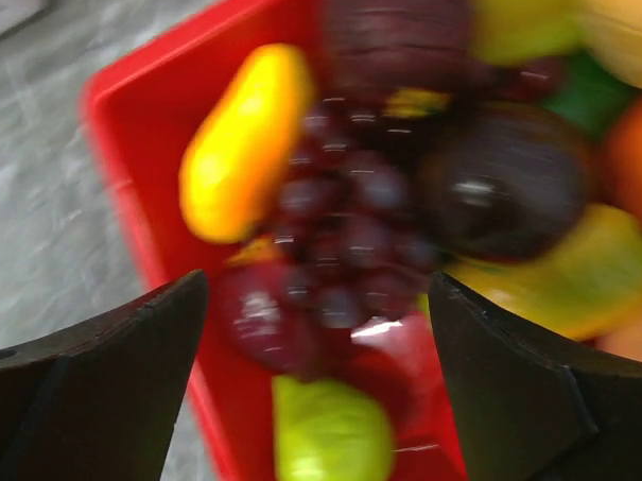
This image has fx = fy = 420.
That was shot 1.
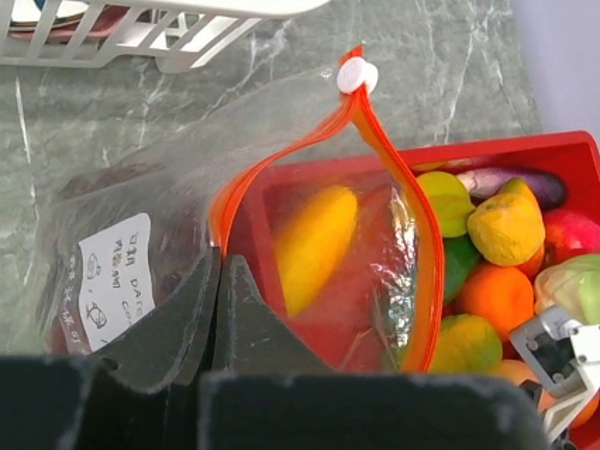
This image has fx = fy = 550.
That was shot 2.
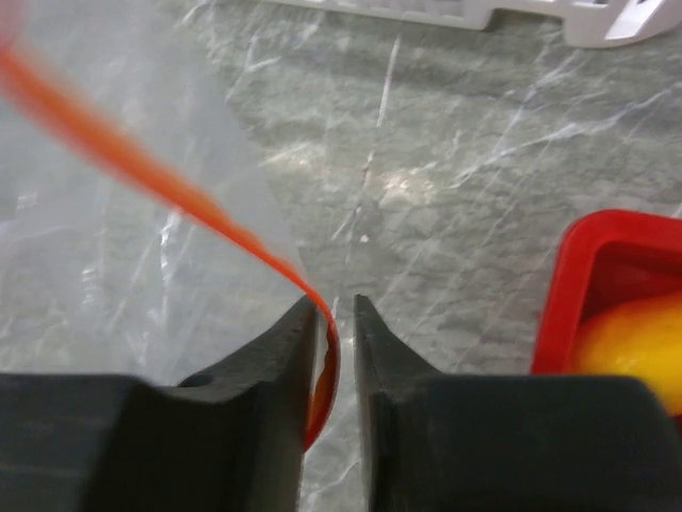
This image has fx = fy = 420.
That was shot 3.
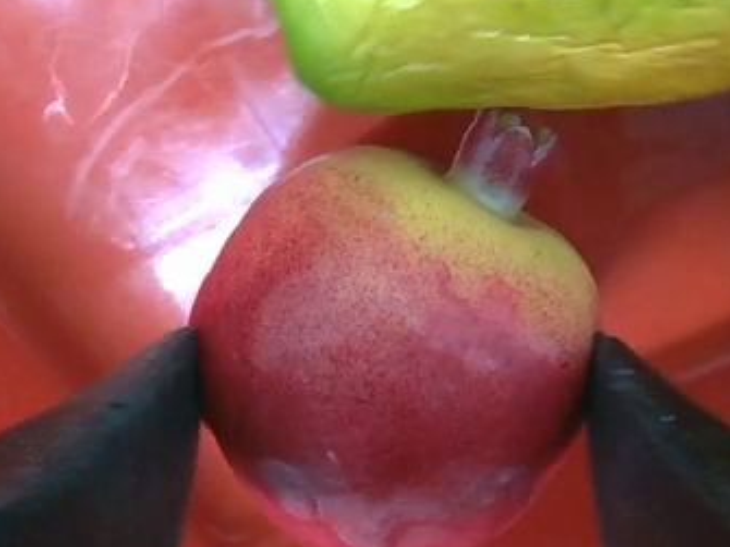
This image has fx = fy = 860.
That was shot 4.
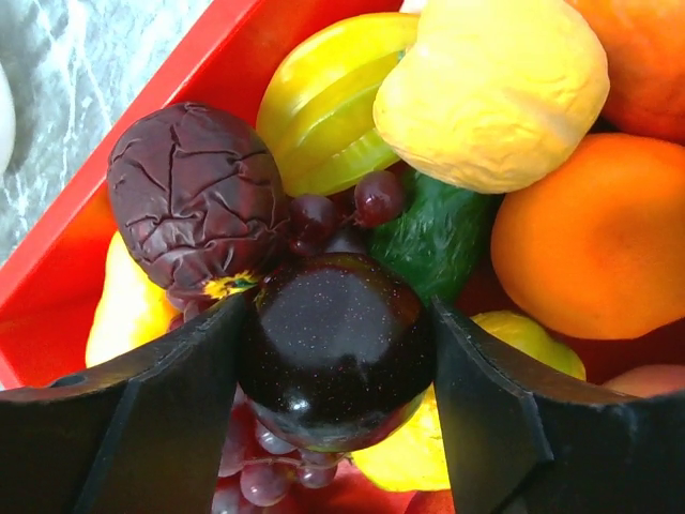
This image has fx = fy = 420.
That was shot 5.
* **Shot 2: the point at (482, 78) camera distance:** 65.2 centimeters
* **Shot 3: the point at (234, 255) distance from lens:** 31.9 centimeters
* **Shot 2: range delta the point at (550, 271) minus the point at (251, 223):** 17.1 centimeters
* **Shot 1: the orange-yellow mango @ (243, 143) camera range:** 21.4 centimeters
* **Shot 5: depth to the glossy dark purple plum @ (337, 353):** 11.8 centimeters
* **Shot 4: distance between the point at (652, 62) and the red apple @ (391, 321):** 5.0 centimeters
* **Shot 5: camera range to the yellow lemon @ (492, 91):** 10.7 centimeters
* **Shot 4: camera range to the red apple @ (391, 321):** 12.2 centimeters
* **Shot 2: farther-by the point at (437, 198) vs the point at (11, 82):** 14.4 centimeters
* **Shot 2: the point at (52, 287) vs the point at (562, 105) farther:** The point at (562, 105)
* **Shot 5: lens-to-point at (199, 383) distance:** 10.2 centimeters
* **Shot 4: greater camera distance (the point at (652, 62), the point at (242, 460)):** The point at (242, 460)
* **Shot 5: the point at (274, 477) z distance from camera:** 15.4 centimeters
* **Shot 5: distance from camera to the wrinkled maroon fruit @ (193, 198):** 13.3 centimeters
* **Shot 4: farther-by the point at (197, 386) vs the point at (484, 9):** 2.8 centimeters
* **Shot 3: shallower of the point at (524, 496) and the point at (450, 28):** The point at (524, 496)
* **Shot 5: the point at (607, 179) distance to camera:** 12.9 centimeters
